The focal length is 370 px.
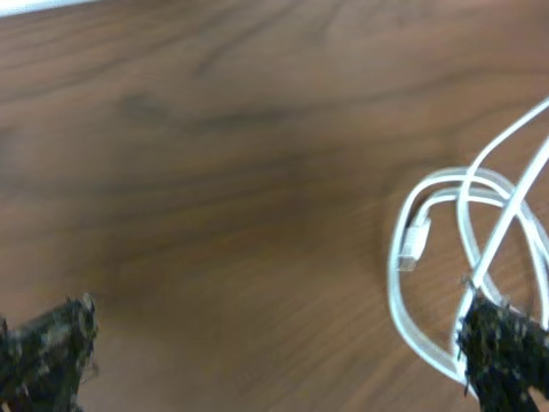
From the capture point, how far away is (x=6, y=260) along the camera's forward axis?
154 mm

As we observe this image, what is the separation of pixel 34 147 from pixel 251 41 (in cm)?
12.5

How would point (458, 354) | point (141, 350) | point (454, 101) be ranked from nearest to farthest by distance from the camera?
point (141, 350), point (458, 354), point (454, 101)

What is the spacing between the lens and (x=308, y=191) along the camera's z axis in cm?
19.1

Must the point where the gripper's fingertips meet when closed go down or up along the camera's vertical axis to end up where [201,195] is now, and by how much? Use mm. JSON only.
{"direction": "up", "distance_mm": 40}

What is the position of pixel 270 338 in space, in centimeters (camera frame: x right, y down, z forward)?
(-0.2, 5.9, 16.6)

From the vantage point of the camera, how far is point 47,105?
6.92 inches

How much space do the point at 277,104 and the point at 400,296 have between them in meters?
0.118

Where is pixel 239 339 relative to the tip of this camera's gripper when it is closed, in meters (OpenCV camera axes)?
(-0.014, 0.024, 0.069)

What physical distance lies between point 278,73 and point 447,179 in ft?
0.367

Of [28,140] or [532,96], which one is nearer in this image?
[28,140]

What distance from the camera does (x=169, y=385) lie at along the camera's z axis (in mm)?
153

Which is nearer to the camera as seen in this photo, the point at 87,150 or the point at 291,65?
the point at 87,150

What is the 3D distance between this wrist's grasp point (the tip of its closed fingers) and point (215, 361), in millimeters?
76

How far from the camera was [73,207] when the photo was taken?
0.165 metres

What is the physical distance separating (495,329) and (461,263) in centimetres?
12.4

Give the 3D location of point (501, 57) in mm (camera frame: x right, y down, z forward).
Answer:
(151, -99, 246)

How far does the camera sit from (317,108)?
0.206 m

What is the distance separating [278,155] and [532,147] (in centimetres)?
16.1

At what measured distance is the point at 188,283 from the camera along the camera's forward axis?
0.166 m

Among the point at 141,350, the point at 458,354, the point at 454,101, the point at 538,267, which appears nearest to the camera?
the point at 141,350

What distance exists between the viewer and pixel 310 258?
0.181m

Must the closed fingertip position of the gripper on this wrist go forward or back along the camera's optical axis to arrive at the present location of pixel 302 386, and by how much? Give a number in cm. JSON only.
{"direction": "forward", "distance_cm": 6.8}

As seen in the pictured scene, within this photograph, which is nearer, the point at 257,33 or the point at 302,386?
the point at 302,386

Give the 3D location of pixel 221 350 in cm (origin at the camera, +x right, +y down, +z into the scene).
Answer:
(-2.3, 6.3, 16.1)

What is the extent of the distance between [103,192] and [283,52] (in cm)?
12.5

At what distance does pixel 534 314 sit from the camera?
197 millimetres
